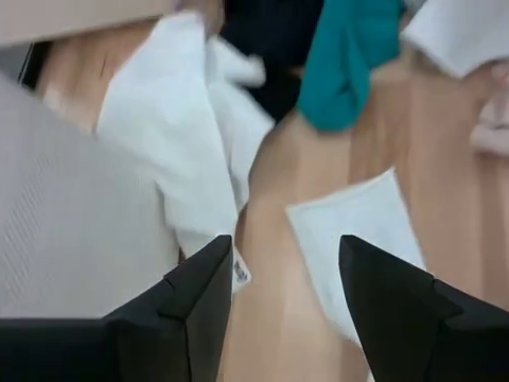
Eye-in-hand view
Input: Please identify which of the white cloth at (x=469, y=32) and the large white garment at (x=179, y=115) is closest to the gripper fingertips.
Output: Closest is the large white garment.
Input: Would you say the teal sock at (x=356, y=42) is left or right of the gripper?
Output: Right, as far as I can tell.
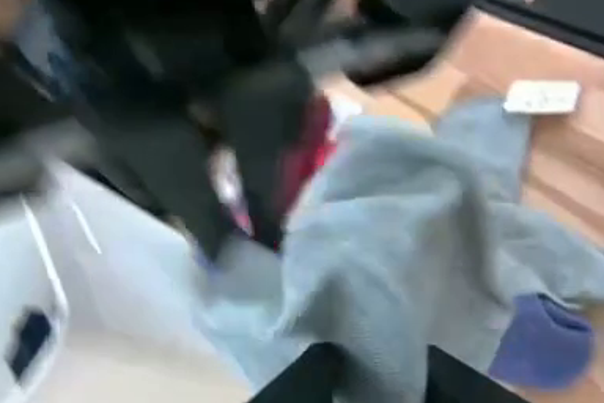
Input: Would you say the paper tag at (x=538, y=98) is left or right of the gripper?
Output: Right, as far as I can tell.
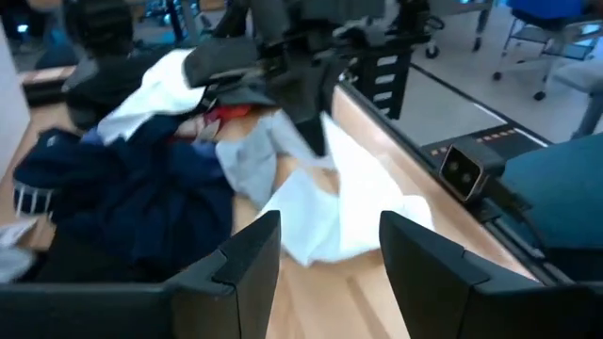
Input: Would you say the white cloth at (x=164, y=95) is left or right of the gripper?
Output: Left, as far as I can tell.
